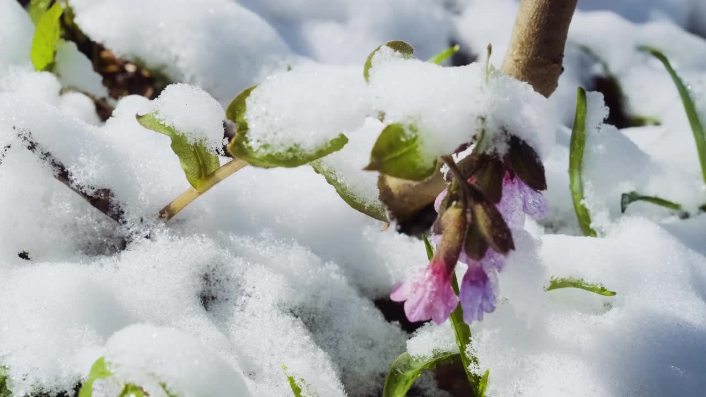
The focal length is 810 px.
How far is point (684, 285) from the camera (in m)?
0.188
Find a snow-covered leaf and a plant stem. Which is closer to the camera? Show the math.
Snow-covered leaf: pixel (579, 163), depth ≈ 21.4 cm
Plant stem: pixel (464, 339), depth ≈ 16.9 cm
Depths: 16.9 < 21.4
Closer to the camera: plant stem
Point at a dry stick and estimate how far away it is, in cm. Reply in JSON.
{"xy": [68, 181], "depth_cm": 17.4}
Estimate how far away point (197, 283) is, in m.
0.174
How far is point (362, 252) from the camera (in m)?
0.203
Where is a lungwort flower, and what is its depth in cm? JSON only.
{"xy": [476, 234], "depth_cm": 14.3}
